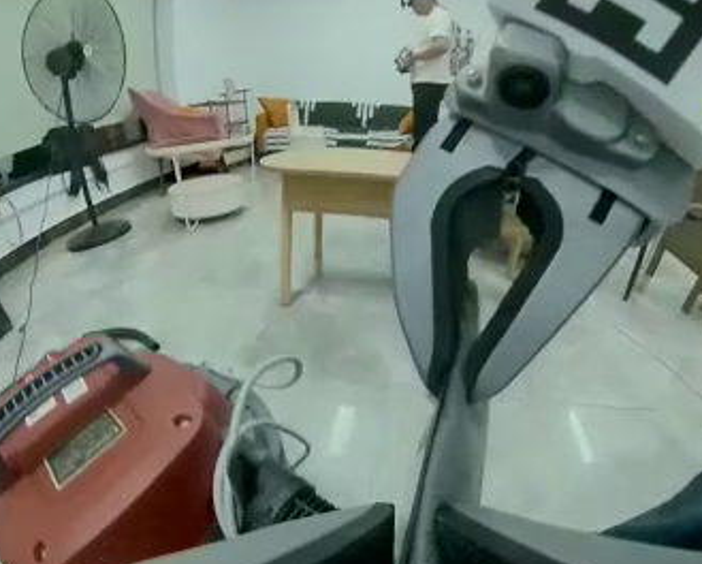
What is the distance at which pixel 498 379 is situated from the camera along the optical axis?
115 mm

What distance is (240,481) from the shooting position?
0.657ft

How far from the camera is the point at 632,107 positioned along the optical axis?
0.082 meters

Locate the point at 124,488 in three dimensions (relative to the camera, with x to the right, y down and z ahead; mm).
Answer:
(-137, 110, 148)

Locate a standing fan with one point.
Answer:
(75, 41)

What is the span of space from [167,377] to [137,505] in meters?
0.111

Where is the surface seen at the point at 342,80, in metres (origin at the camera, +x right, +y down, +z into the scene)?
(-0.152, -2.243, 3.439)

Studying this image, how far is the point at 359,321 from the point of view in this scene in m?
1.045

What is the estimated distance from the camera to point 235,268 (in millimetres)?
1389

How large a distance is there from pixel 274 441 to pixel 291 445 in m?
0.402

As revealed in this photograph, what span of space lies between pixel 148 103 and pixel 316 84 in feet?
6.145

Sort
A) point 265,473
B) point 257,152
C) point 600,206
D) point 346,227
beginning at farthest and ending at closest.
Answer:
point 257,152, point 346,227, point 265,473, point 600,206

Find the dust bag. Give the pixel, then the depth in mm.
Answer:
(447, 426), 106 mm

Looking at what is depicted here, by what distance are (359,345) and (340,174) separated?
0.476 metres

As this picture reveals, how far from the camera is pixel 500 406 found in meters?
0.710

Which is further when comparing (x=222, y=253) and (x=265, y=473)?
(x=222, y=253)

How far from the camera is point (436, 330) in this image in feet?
0.403

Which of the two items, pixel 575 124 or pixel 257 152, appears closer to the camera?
pixel 575 124

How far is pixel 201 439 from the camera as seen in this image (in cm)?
19.1
